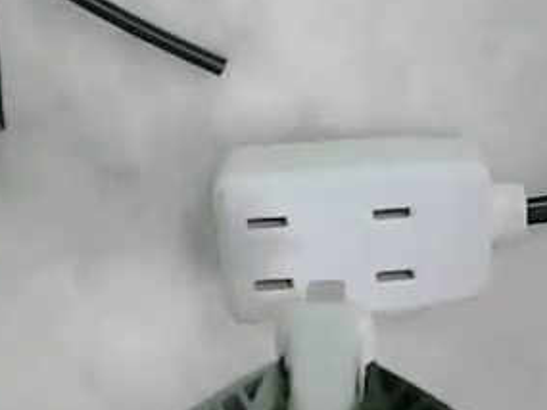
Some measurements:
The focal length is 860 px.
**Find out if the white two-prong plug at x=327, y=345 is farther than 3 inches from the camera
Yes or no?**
yes

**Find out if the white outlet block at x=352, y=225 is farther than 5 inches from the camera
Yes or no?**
yes

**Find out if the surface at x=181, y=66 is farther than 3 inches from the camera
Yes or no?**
yes

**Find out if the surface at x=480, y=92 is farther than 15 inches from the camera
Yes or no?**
no

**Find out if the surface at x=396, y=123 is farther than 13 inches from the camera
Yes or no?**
no

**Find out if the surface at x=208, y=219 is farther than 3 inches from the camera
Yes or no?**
yes

